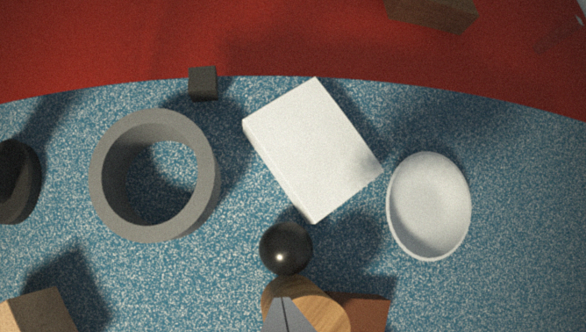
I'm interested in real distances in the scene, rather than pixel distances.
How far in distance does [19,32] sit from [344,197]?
215.4cm

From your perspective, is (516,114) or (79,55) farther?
(79,55)

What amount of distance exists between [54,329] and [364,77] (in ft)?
4.700

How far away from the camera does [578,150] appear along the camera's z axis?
1.124 feet

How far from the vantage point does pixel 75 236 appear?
21.3 centimetres

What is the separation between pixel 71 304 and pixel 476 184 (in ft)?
1.432

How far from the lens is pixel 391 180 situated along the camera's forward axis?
24.3cm

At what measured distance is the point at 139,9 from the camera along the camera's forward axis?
4.170 feet

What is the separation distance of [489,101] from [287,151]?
28.2cm

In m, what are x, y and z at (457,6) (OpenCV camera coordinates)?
(0.934, -0.889, 1.312)

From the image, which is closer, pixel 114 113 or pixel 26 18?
pixel 114 113

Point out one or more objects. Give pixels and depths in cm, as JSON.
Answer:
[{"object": "box", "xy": [311, 149], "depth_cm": 22.9}, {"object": "ball", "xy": [285, 249], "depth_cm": 20.1}, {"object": "bowl", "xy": [428, 205], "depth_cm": 26.6}, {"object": "block", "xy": [363, 310], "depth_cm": 21.6}, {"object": "cube", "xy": [203, 83], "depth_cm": 23.6}, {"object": "cylinder", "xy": [311, 307], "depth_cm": 15.8}]

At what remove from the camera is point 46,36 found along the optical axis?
1.163 metres

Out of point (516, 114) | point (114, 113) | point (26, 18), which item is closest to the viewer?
point (114, 113)

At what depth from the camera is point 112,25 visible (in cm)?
123.2

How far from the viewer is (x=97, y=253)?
0.704 feet

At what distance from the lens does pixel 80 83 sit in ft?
3.755

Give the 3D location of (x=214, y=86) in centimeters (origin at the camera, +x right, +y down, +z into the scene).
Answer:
(-6.5, -6.8, 23.7)
